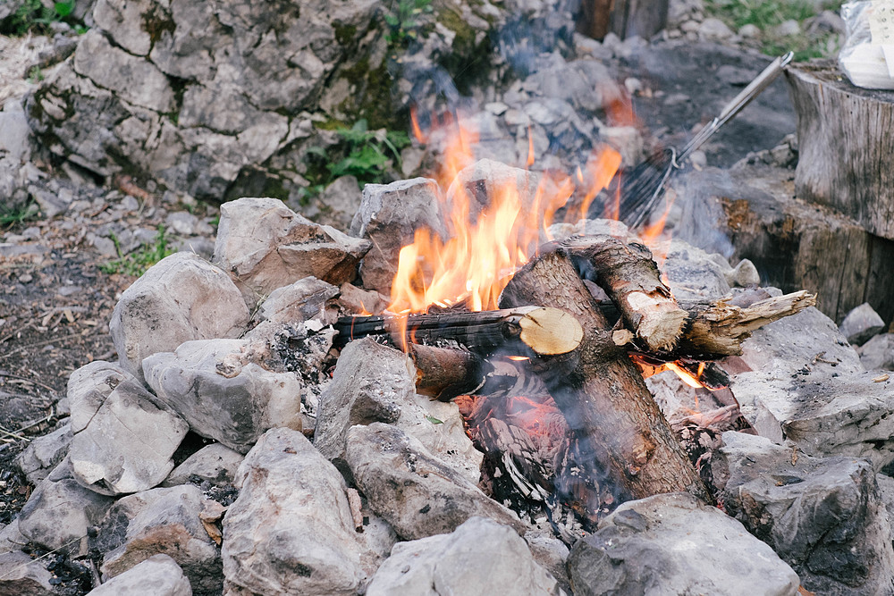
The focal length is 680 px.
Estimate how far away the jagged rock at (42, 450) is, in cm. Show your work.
Edges: (21, 472), (70, 425)
Actual span ≈ 27.7 cm
Apparent span = √((70 - 21)² + (472 - 425)²) = 68 px
Depth = focal length × actual span / apparent span = 680 × 27.7 / 68 = 277.0 cm
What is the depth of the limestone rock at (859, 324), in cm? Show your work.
Edges: (845, 337), (877, 313)
Actual span ≈ 24.1 cm
Apparent span = √((877 - 845)² + (337 - 313)²) = 40 px
Depth = focal length × actual span / apparent span = 680 × 24.1 / 40 = 409.7 cm
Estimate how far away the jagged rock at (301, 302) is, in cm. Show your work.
Edges: (254, 320), (338, 287)
Actual span ≈ 38.0 cm
Apparent span = √((338 - 254)² + (320 - 287)²) = 90 px
Depth = focal length × actual span / apparent span = 680 × 38.0 / 90 = 287.1 cm
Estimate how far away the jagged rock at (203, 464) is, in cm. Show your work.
Edges: (162, 485), (243, 457)
Actual span ≈ 30.1 cm
Apparent span = √((243 - 162)² + (485 - 457)²) = 86 px
Depth = focal length × actual span / apparent span = 680 × 30.1 / 86 = 238.0 cm
